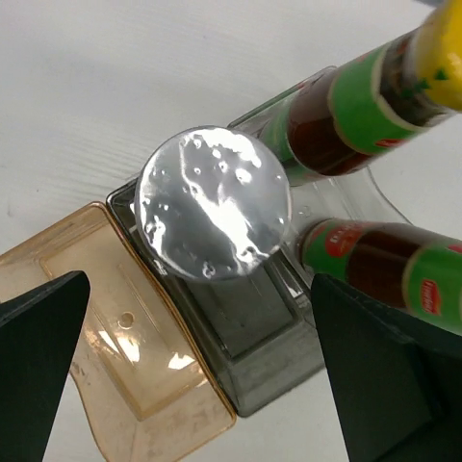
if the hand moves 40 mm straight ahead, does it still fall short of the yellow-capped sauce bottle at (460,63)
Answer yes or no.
No.
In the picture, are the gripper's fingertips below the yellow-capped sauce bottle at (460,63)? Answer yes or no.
Yes.
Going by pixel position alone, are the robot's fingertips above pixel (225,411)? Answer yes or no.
Yes.
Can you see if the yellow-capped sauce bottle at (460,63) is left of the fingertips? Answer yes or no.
No.
